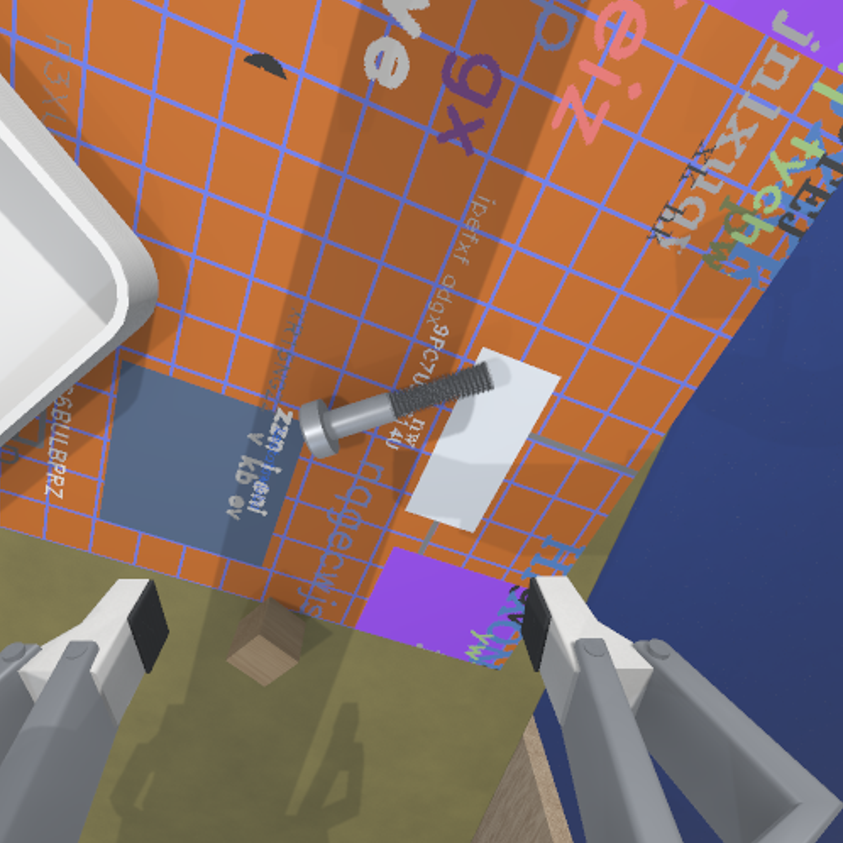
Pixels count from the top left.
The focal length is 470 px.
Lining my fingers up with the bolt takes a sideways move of 0.6 inches right.
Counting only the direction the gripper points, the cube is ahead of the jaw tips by 3.9 inches.
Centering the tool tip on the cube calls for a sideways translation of 2.2 inches left.
